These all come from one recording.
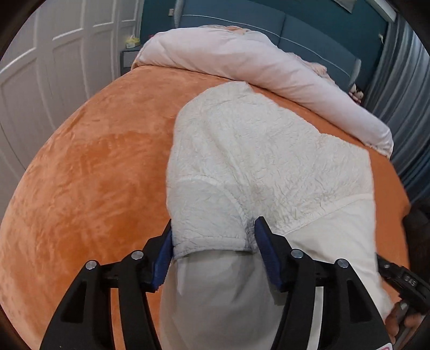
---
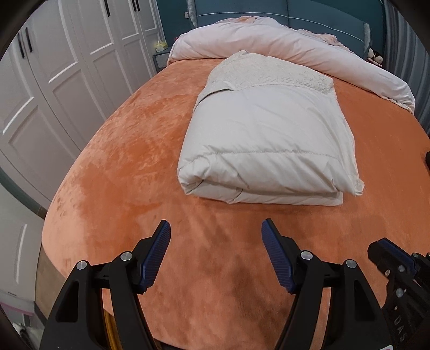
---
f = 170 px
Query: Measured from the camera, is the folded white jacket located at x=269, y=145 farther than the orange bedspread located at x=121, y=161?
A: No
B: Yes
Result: A
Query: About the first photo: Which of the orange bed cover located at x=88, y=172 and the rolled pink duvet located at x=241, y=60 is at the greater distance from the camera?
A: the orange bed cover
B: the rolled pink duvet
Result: B
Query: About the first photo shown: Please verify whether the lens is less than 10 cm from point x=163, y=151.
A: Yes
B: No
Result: B
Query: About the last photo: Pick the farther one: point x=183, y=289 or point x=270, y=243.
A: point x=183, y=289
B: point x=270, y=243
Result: A
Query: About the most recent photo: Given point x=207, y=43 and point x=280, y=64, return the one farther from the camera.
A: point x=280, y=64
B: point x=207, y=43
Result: B
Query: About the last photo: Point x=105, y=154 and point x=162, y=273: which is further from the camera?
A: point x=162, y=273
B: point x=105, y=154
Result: B
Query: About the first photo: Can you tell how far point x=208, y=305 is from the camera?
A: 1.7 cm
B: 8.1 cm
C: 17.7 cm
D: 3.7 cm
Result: B
